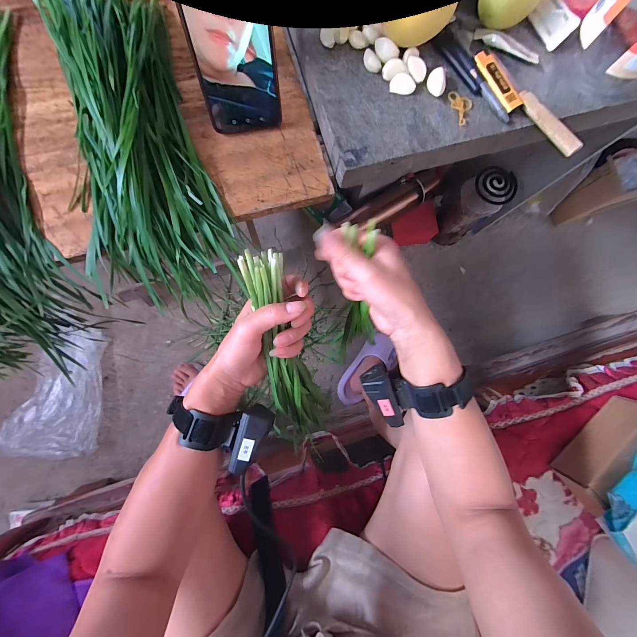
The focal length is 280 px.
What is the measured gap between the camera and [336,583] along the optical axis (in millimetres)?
429

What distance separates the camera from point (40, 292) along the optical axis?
304 millimetres

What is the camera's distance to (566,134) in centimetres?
31.5

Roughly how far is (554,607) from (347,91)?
0.494 meters

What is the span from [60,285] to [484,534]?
1.642 feet

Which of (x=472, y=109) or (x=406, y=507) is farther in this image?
(x=406, y=507)

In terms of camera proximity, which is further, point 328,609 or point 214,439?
point 328,609

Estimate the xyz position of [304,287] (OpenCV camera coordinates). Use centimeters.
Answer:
(-1.4, -3.1, 28.4)

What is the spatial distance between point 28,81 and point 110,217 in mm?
192

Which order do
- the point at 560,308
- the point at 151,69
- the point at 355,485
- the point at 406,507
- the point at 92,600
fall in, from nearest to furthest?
the point at 92,600
the point at 151,69
the point at 406,507
the point at 355,485
the point at 560,308

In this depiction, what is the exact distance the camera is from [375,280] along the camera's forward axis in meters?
0.250

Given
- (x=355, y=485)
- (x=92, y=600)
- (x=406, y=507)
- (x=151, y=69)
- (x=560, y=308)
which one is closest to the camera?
(x=92, y=600)

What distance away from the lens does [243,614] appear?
0.371 meters

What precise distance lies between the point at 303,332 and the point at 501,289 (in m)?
0.901

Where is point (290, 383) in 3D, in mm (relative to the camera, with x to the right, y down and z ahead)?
(-31, 72, 314)

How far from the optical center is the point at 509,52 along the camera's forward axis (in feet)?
1.093

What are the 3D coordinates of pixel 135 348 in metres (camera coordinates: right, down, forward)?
(-0.534, 0.089, 0.827)

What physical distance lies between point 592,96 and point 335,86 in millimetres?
307

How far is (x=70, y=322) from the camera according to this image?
1.163 feet

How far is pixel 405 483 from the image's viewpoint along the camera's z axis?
1.288 ft

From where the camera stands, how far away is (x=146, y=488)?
28.1 cm

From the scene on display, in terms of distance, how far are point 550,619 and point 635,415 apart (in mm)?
454

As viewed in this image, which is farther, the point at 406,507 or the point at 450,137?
the point at 406,507
